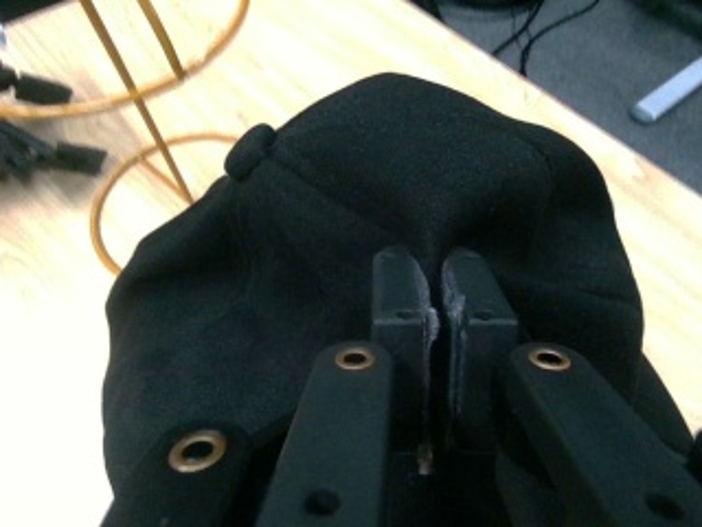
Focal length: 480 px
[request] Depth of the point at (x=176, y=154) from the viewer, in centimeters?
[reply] 43.3 centimeters.
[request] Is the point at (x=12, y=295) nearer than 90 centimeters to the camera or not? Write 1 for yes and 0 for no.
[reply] 1
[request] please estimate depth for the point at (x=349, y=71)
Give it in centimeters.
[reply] 48.6 centimeters.
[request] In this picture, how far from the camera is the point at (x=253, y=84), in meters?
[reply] 0.477 meters.
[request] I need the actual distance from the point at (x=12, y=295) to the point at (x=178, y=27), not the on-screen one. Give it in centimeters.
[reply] 33.4 centimeters.
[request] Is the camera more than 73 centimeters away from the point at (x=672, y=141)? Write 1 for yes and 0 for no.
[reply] 1
